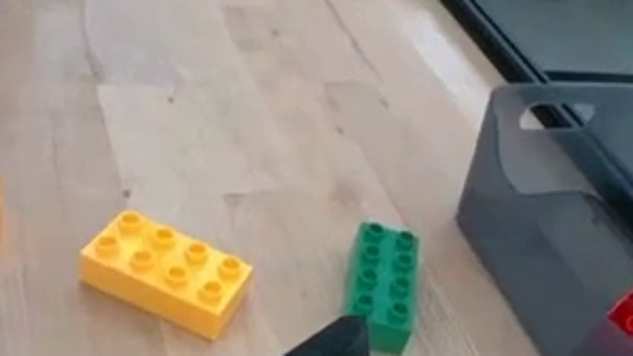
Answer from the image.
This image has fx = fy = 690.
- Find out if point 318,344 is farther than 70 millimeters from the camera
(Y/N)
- Y
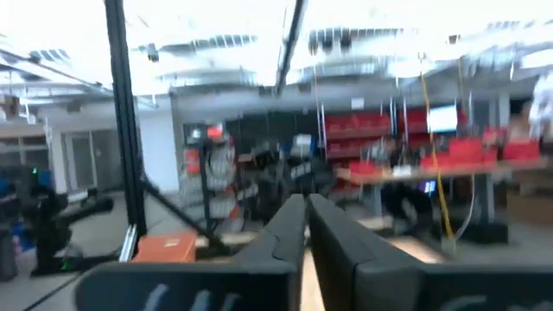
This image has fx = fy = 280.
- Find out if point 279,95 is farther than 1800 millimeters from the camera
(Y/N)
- Y
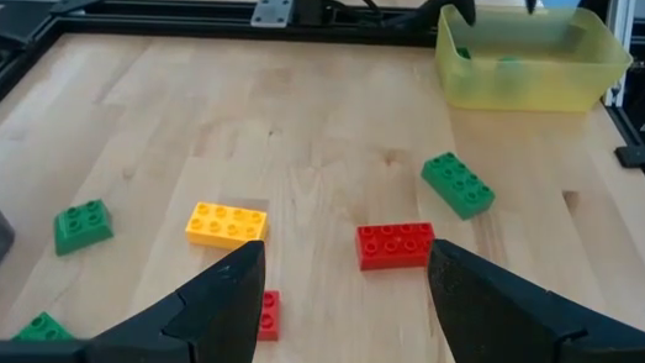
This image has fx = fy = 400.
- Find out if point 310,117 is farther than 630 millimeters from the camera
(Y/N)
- N
